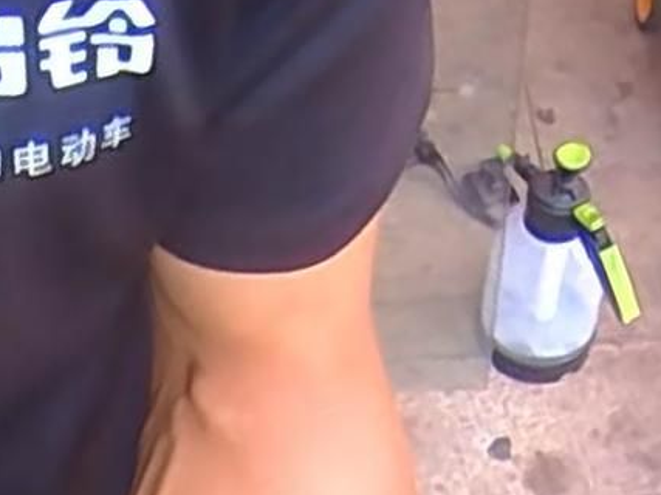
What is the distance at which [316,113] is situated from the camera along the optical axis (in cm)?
30.2

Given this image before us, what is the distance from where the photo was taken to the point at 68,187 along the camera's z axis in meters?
0.266

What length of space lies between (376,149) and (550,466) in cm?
117.4

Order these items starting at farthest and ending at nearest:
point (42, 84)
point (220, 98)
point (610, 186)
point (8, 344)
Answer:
point (610, 186), point (8, 344), point (220, 98), point (42, 84)

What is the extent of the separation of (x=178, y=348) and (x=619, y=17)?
68.98 inches

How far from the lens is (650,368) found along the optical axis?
1.512 m

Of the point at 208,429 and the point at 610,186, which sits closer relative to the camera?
the point at 208,429

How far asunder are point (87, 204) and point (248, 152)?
42mm

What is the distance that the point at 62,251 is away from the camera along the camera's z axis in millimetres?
287

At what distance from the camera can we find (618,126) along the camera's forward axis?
1773 mm

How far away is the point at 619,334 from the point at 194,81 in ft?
4.394

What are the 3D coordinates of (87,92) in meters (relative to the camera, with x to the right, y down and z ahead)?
(-0.050, -0.032, 0.252)

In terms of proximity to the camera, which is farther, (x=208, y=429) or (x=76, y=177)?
(x=208, y=429)

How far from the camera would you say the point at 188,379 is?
373 mm

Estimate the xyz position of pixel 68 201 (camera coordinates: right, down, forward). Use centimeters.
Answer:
(-5.8, -1.0, 27.0)

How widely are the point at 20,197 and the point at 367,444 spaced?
0.138 m

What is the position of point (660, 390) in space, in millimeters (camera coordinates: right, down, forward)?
(398, 173, 1492)

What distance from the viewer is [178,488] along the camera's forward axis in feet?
1.166

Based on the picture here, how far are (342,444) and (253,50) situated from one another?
129 mm

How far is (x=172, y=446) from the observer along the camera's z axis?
1.198 feet

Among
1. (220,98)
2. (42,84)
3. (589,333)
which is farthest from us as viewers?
(589,333)

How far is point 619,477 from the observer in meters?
1.411

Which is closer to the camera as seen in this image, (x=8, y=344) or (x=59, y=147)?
(x=59, y=147)
